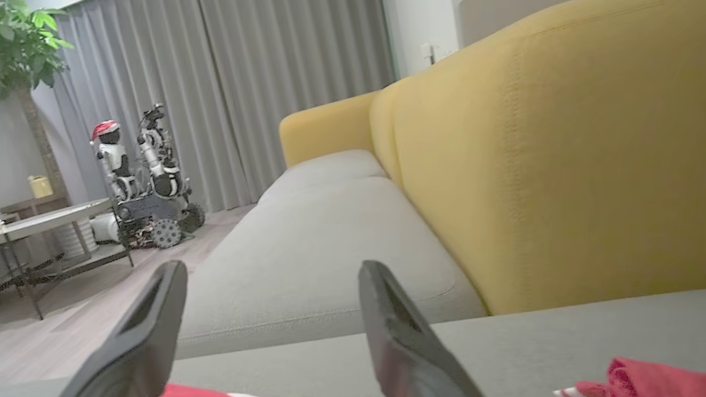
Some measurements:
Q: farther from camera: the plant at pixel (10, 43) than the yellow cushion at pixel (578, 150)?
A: yes
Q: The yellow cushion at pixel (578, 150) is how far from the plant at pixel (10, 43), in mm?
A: approx 3577 millimetres
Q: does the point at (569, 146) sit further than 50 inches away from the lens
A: no
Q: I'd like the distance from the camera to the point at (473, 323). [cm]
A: Roughly 49.6 centimetres.
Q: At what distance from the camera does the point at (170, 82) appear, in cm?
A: 368.0 centimetres, roughly.
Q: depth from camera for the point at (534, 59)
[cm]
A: About 56.3 centimetres from the camera.
